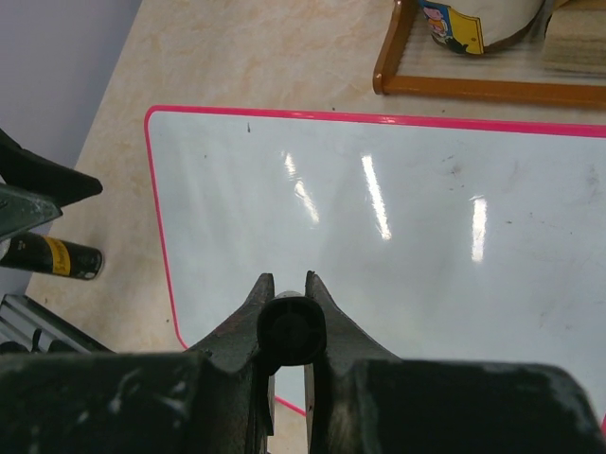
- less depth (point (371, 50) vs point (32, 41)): point (371, 50)
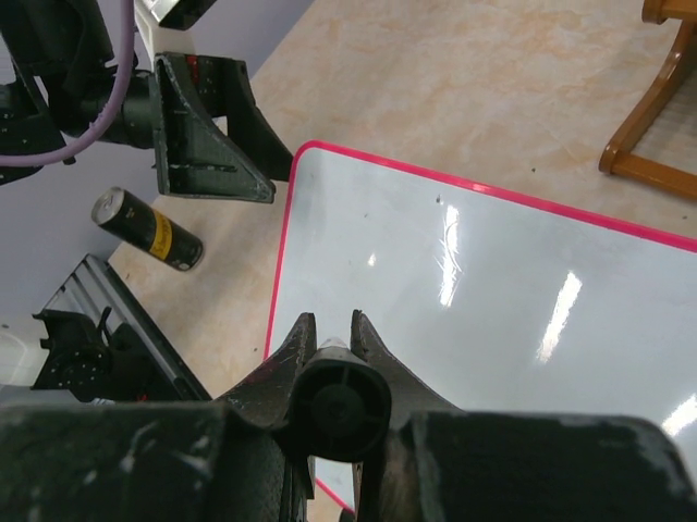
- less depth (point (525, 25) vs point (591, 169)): point (591, 169)
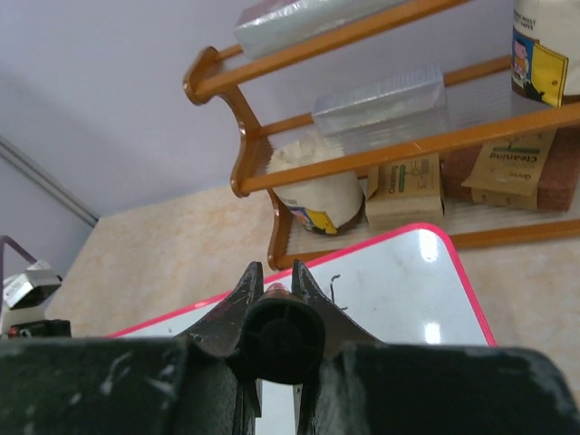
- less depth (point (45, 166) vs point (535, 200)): point (535, 200)
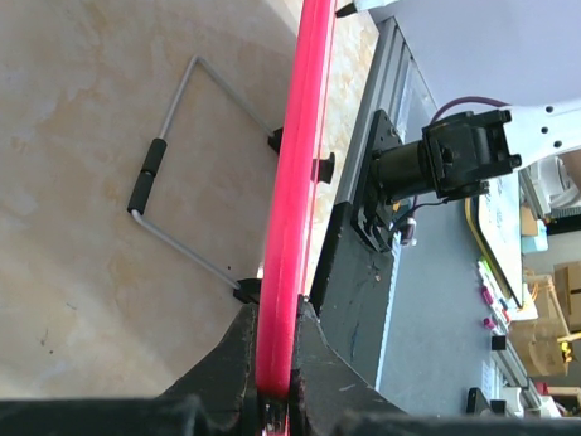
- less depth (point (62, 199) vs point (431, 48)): point (62, 199)
